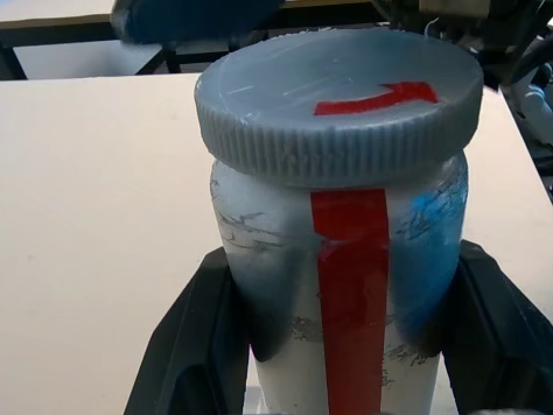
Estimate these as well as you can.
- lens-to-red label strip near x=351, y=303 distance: 9.6 centimetres
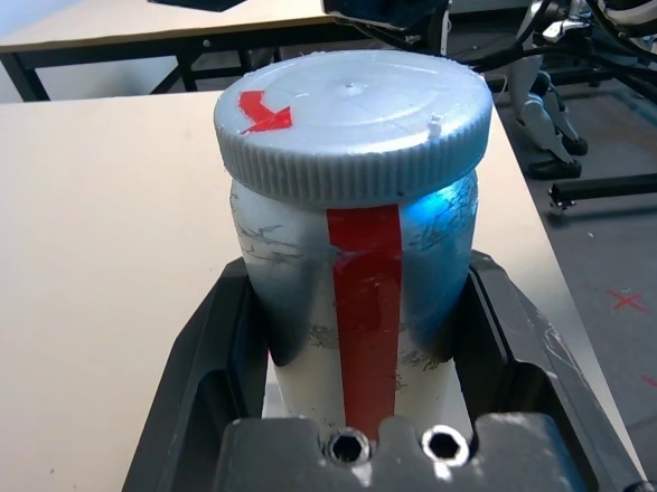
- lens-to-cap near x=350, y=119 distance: 7.8 centimetres
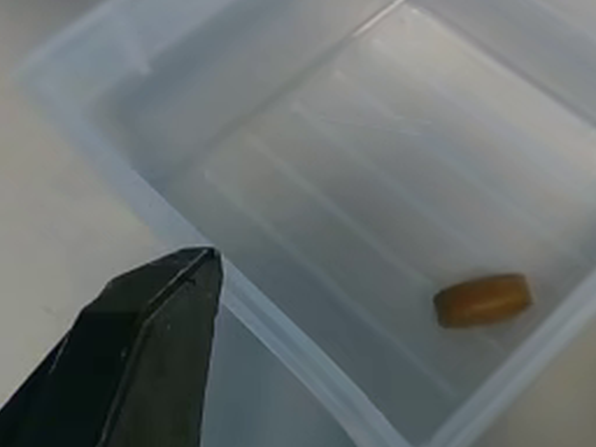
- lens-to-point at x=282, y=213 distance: 22.3 centimetres
